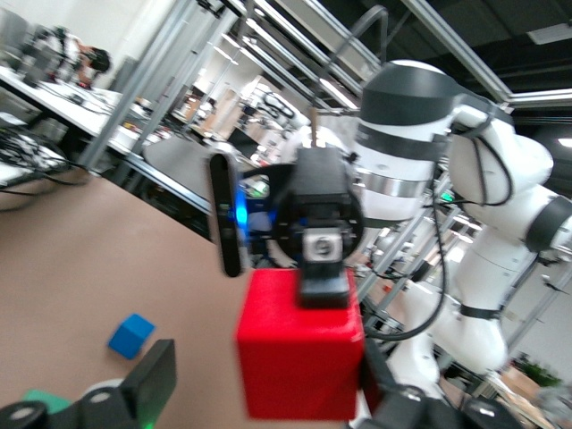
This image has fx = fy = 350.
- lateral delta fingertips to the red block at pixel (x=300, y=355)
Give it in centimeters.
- I'd say 1.5cm to the right.
